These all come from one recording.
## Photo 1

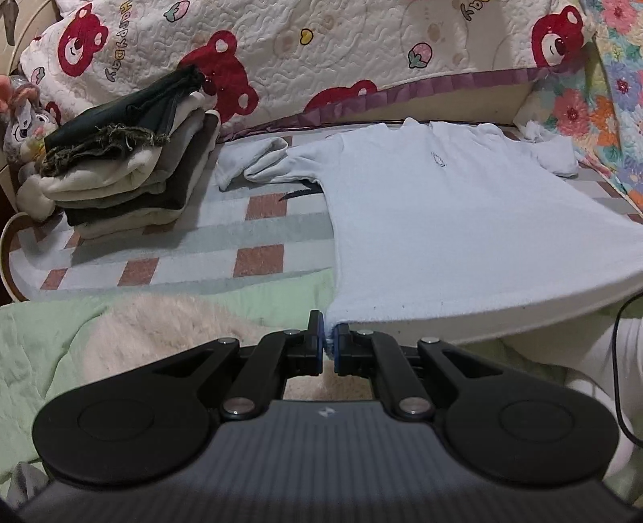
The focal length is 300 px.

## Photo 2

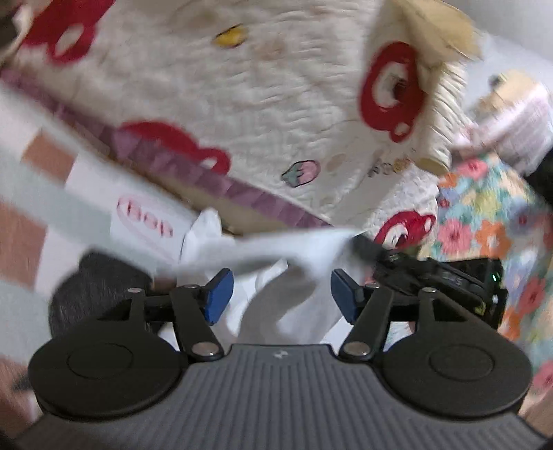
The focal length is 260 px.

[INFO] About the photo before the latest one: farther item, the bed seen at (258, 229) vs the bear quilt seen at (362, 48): bear quilt
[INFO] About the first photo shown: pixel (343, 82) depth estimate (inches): 26
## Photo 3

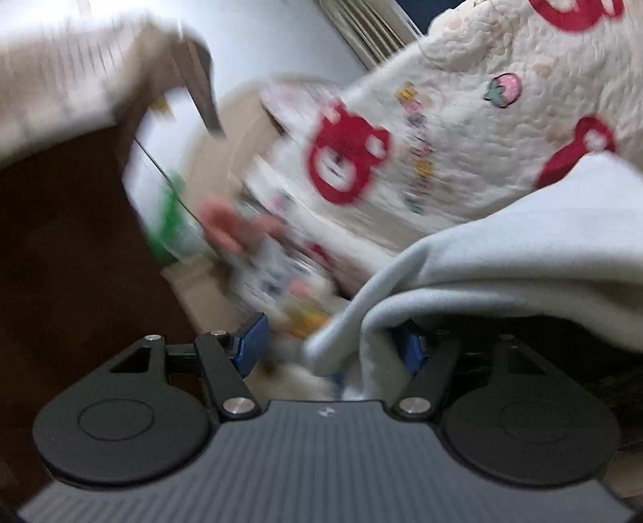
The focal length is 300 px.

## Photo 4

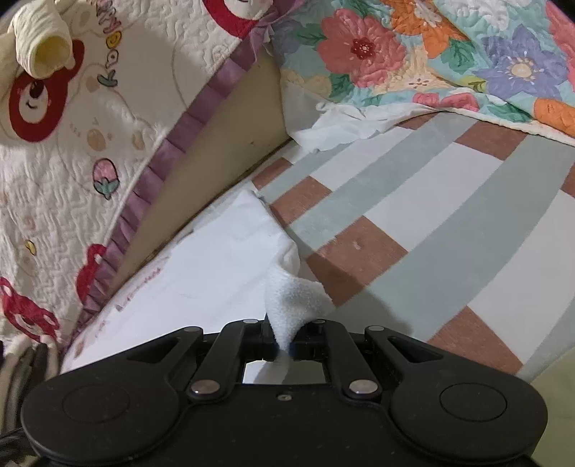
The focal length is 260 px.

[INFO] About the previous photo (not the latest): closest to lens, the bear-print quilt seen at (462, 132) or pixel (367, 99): bear-print quilt seen at (462, 132)
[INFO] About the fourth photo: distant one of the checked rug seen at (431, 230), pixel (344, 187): pixel (344, 187)
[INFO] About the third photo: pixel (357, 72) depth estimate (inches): 85
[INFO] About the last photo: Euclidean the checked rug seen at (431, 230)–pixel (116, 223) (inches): 21
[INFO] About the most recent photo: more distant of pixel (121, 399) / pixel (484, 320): pixel (484, 320)
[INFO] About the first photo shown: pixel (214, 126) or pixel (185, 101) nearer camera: pixel (185, 101)
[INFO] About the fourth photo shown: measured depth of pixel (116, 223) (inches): 18
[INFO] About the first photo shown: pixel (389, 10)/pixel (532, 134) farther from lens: pixel (532, 134)
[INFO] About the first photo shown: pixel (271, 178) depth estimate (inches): 22
